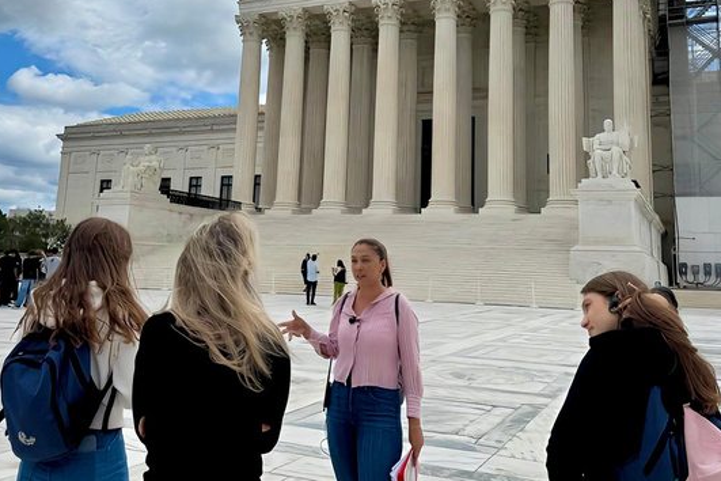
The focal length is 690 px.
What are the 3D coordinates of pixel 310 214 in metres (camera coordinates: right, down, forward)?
(-2.47, -1.32, 33.74)

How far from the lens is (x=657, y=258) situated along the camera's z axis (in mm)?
29572

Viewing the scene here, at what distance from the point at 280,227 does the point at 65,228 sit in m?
26.3

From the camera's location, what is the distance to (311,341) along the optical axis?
3.48 meters

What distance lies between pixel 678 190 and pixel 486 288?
50.7ft

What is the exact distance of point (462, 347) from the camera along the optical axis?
10.7 meters

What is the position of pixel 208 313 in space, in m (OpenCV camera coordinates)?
(-0.47, 0.22, 2.15)

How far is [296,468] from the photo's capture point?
475 centimetres

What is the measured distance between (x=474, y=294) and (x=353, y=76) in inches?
724

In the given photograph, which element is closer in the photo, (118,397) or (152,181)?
(118,397)

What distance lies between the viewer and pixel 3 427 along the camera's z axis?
5.99m

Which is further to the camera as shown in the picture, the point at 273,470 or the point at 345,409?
the point at 273,470

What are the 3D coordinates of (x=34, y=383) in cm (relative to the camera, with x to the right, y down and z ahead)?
(-104, 46, 223)

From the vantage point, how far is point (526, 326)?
14.3 metres

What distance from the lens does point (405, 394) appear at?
321 centimetres

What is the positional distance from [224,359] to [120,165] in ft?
183

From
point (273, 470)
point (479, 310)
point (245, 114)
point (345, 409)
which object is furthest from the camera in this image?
point (245, 114)

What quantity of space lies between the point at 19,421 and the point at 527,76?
34925 millimetres

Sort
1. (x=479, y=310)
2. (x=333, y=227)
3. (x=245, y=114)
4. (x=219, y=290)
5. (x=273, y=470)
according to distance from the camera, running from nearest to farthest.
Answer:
(x=219, y=290) → (x=273, y=470) → (x=479, y=310) → (x=333, y=227) → (x=245, y=114)

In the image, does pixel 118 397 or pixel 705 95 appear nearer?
pixel 118 397

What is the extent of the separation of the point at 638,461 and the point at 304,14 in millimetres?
34726

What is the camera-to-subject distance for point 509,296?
2104 cm

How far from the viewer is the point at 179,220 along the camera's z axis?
106ft
